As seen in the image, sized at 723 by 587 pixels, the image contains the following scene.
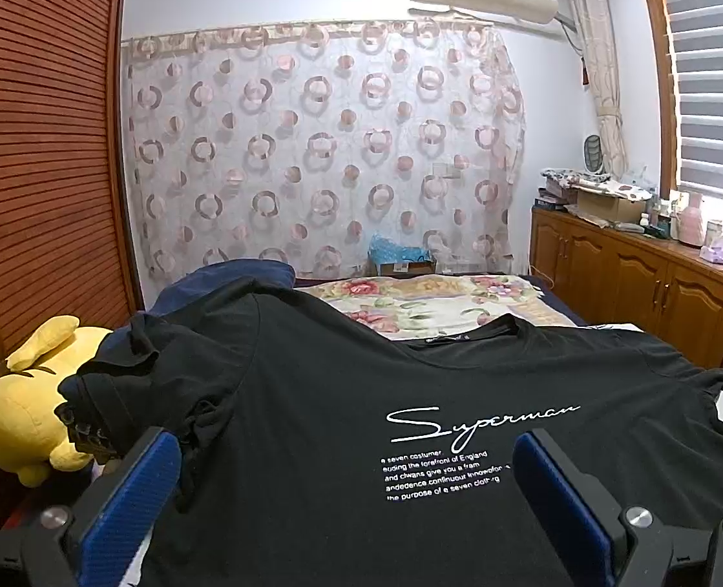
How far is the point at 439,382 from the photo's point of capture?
15.70 inches

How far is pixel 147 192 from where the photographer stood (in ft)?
6.310

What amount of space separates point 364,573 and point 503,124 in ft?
7.603

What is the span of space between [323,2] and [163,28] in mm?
898

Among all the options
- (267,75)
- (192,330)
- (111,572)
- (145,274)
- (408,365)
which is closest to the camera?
(111,572)

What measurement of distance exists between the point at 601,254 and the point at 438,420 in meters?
1.734

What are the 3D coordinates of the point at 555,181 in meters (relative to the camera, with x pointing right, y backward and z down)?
(1.072, -1.953, -0.633)

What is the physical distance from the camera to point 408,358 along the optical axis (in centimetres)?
43.8

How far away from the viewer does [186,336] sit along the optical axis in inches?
11.57

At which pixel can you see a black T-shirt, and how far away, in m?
(417,502), 0.247 m

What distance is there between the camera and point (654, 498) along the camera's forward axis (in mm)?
208

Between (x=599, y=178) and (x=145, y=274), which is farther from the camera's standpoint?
(x=145, y=274)

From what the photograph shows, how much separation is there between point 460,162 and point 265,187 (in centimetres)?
107.3

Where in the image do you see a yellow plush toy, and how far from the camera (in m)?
[22, 412], 0.394 m

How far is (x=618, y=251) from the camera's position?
60.02 inches

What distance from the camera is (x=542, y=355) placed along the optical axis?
44.0 cm

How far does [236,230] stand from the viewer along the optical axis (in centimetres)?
208.0

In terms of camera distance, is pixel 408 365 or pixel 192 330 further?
pixel 408 365

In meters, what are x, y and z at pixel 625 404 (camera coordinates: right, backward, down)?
(0.265, -0.322, 0.106)
